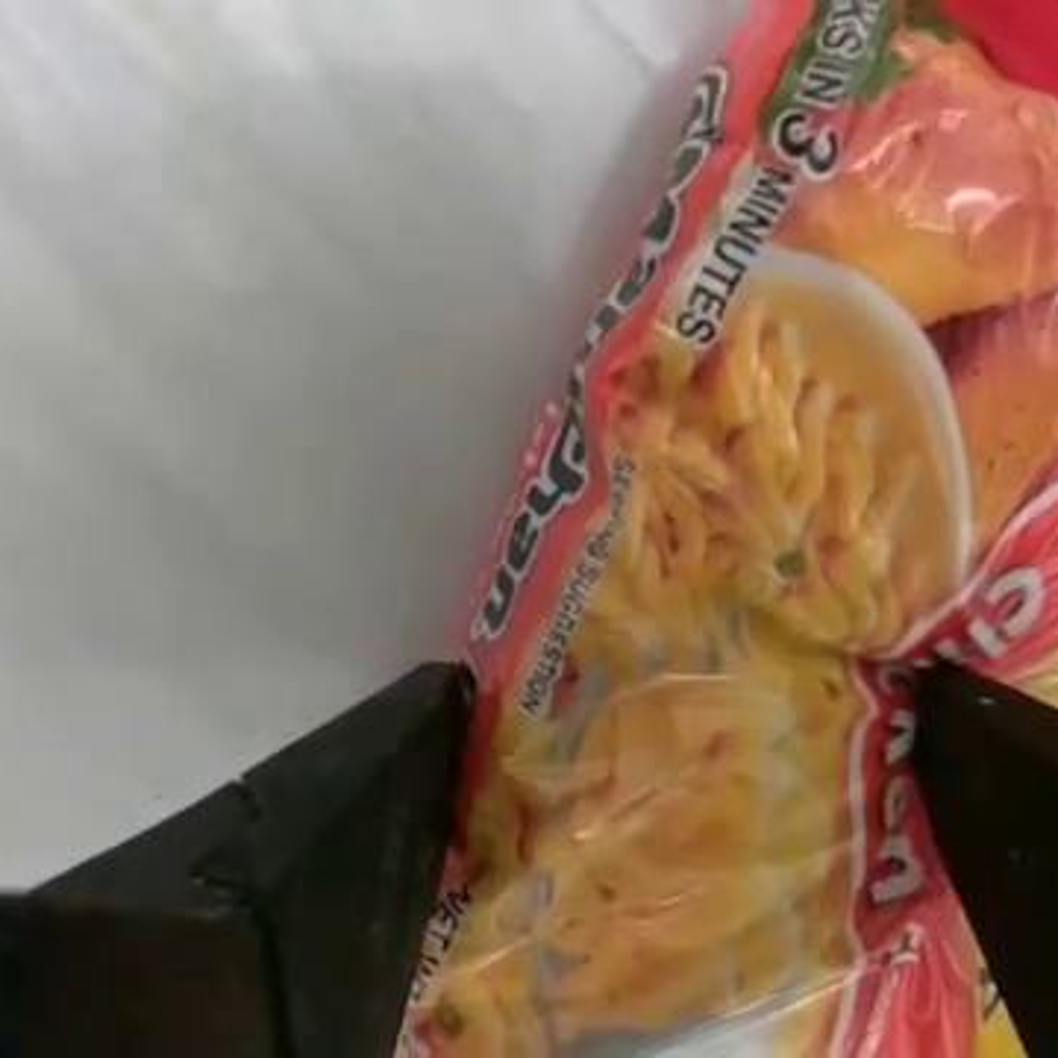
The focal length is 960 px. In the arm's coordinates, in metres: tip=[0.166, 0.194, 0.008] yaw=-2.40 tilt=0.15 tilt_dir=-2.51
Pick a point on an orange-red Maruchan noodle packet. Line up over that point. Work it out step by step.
Orange-red Maruchan noodle packet: pixel (1027, 409)
Spot straight below the gripper: (682, 697)
Offset right in the picture ≈ 0.032 m
Offset up in the picture ≈ 0.035 m
Picture right, in the arm's axes = (cos(yaw), sin(yaw)) = (cos(-2.40), sin(-2.40)) = (-0.737, -0.675)
Picture up, in the arm's axes = (-sin(yaw), cos(yaw)) = (0.675, -0.737)
Move = offset right · picture right + offset up · picture up = 0.032 · (-0.737, -0.675) + 0.035 · (0.675, -0.737) = (0.000, -0.047) m
Target = tip + move = (0.166, 0.194) + (0.000, -0.047) = (0.166, 0.147) m
Length of the move = √(0.000² + (-0.047)²) = 0.047 m
Lined up before moving (within 0.02 m)? 0.047 ≥ 0.02, so no
